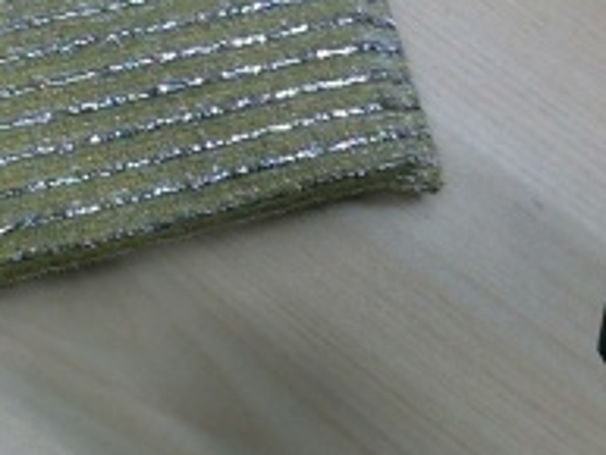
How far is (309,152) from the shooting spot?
14.2cm

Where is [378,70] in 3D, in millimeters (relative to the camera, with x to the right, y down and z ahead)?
(16, -34, 150)

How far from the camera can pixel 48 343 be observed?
13.6 cm

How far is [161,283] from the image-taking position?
14.2 cm

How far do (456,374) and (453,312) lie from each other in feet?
0.043

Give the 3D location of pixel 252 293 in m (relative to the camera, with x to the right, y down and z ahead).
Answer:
(-0.011, 0.014, 0.145)

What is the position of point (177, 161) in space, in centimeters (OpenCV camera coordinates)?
(-2.6, -1.4, 13.7)

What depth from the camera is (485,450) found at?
14.9cm

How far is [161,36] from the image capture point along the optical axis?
0.468 feet

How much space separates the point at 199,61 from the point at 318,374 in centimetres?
7.1

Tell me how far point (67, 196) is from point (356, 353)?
6.8cm

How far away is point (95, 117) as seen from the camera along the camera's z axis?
0.450 ft

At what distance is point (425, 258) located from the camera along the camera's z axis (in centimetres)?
15.2

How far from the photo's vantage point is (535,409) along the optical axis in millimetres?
153

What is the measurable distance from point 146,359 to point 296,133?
0.184ft

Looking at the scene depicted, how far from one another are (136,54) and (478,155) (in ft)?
0.259

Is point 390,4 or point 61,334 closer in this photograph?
point 61,334

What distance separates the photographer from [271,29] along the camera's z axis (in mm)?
146

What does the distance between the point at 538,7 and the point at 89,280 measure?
121mm
